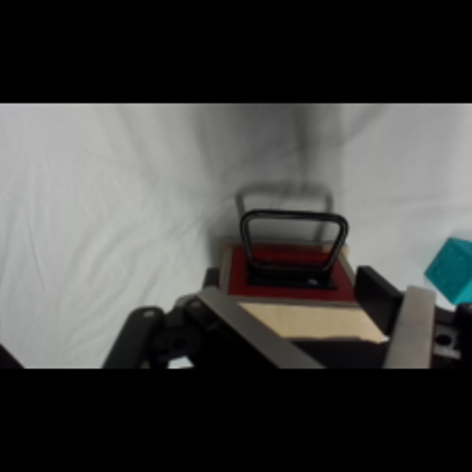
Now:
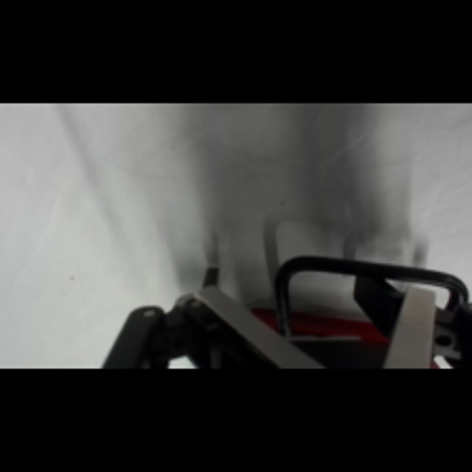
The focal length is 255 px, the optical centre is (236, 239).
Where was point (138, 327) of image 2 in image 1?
on the gripper
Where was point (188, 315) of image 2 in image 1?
on the gripper
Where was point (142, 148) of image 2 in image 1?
out of view
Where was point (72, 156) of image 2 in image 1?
out of view
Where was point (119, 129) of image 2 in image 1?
out of view
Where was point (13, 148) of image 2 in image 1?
out of view
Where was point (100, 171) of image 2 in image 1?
out of view
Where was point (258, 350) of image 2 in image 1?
on the gripper
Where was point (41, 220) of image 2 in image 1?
out of view
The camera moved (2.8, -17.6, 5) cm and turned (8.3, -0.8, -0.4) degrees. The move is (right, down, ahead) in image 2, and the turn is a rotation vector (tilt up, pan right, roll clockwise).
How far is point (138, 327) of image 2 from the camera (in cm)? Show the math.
In image 1: it moves with the camera, so can't triangulate
Depth ≈ 9.2 cm
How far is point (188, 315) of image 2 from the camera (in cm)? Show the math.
In image 1: it moves with the camera, so can't triangulate
Depth ≈ 10.4 cm
